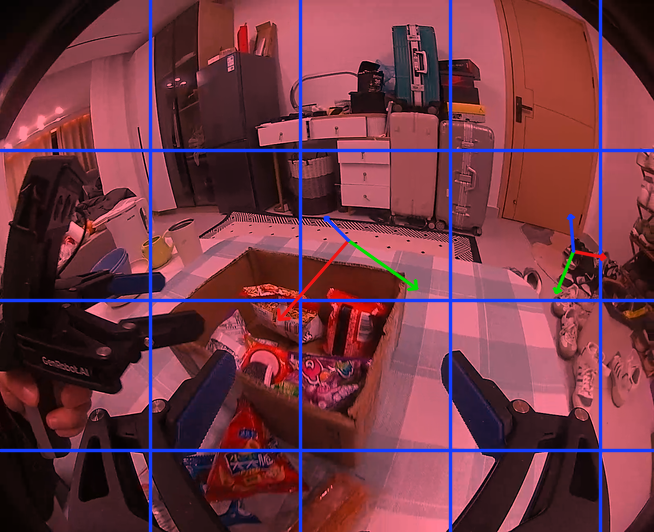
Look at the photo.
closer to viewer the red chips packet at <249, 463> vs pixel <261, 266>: the red chips packet at <249, 463>
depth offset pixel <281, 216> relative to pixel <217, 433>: 170.9 centimeters
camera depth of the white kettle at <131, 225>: 65.7 centimeters
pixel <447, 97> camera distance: 116.7 centimeters
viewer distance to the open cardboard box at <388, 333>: 17.1 centimeters
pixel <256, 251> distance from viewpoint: 29.1 centimeters
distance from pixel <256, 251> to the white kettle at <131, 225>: 76.5 centimeters
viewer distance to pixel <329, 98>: 164.5 centimeters
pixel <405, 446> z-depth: 19.0 centimeters
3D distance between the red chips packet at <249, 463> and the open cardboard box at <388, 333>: 14.1 centimeters
